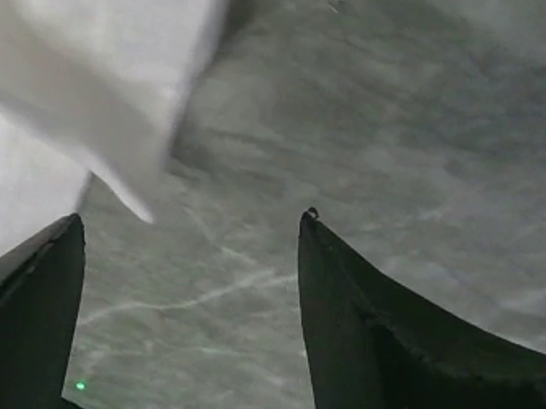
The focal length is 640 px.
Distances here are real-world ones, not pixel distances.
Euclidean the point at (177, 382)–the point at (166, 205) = 5 inches.
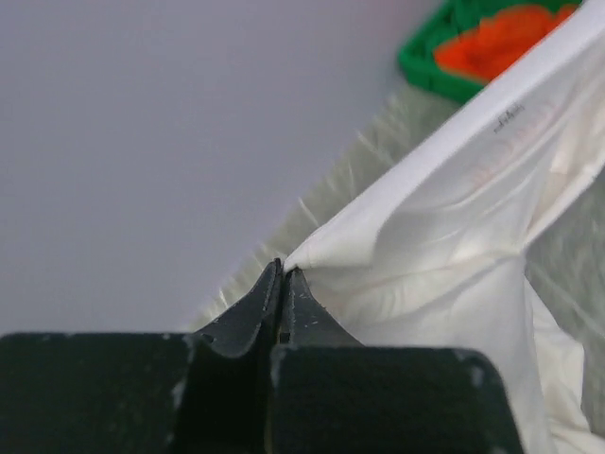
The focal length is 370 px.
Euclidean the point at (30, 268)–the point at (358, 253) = 11 inches.
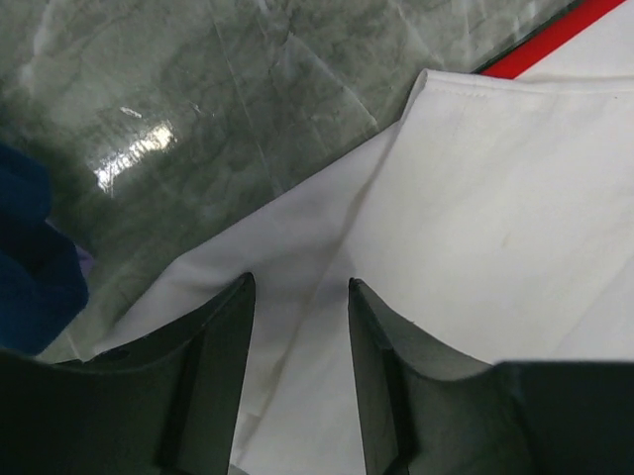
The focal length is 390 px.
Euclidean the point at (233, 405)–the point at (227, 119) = 4 inches.
